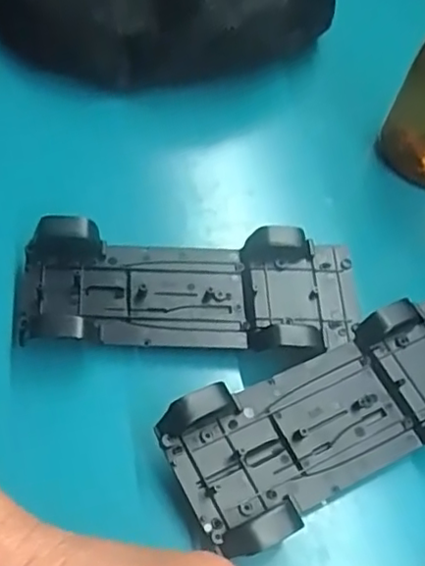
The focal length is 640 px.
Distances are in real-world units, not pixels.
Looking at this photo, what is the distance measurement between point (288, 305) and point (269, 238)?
42 millimetres

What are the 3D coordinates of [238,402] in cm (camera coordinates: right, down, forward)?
(1.3, 6.3, 33.1)

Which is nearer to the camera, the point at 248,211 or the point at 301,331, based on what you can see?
the point at 301,331

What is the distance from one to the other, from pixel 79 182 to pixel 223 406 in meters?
0.257

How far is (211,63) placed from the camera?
50.3 cm

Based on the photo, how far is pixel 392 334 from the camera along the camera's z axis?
367 millimetres

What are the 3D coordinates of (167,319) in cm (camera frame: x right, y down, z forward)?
(-2.6, 2.1, 36.7)

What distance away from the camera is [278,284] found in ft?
1.255

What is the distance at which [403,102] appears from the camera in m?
0.491

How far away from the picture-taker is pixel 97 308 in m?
0.365

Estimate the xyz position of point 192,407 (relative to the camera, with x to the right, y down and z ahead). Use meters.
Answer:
(-0.009, 0.060, 0.304)

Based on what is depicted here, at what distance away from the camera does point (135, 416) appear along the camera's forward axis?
345 millimetres

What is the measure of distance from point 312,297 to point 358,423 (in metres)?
0.080

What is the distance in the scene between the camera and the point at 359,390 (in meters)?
0.353

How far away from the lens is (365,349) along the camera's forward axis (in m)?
0.367

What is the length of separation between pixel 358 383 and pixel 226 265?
10.4cm

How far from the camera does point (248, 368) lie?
1.165ft

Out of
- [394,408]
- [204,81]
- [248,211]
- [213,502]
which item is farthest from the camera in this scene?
[204,81]

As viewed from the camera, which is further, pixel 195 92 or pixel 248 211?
pixel 195 92

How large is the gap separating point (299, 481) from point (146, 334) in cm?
11.6

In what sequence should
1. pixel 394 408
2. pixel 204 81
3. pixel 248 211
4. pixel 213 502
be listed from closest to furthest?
pixel 213 502, pixel 394 408, pixel 248 211, pixel 204 81

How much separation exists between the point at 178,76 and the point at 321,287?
0.217m

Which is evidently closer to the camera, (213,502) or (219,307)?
(213,502)
